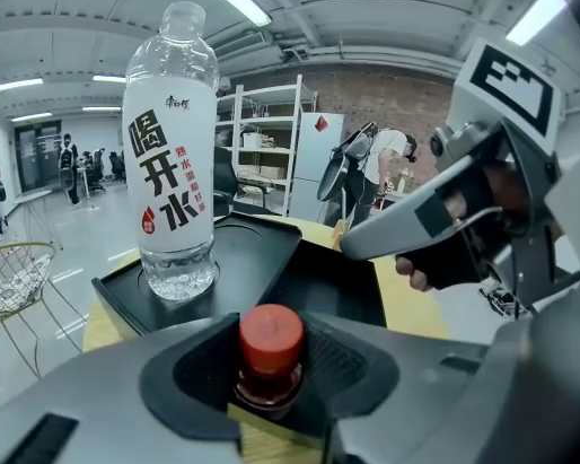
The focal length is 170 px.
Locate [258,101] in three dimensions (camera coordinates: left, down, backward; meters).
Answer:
(0.435, -2.114, -2.299)

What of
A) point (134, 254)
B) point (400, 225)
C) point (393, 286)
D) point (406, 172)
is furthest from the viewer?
point (406, 172)

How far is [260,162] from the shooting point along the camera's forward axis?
285.6cm

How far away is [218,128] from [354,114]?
89.97 inches

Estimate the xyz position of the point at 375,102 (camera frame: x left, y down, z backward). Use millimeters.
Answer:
(-1255, -1794, -1970)

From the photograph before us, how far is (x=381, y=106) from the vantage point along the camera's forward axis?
196.0 centimetres

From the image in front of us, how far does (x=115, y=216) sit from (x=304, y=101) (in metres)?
3.460

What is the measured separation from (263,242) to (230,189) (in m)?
1.475

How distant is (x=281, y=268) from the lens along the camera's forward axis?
0.624 ft

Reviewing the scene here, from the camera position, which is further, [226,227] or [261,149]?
[261,149]

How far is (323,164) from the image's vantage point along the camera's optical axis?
201.6 centimetres

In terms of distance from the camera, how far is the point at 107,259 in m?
1.082

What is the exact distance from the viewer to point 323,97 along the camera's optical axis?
7.251ft

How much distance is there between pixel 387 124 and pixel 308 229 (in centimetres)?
249.1

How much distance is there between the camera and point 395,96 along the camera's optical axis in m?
1.832

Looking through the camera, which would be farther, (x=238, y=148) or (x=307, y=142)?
(x=238, y=148)

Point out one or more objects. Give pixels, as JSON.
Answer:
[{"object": "small bottle", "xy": [272, 355]}]

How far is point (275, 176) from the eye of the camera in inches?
89.74
